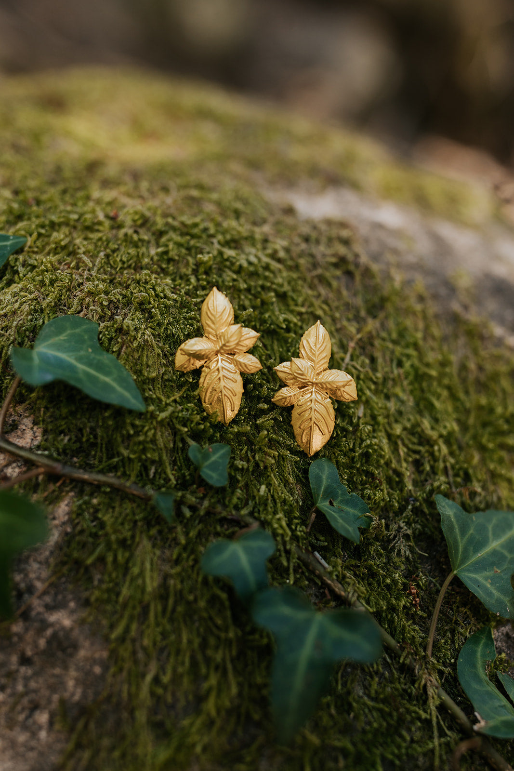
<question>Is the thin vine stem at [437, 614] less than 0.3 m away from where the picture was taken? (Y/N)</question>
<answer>Y</answer>
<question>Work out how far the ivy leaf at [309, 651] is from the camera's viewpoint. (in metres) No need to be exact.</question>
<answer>0.10</answer>
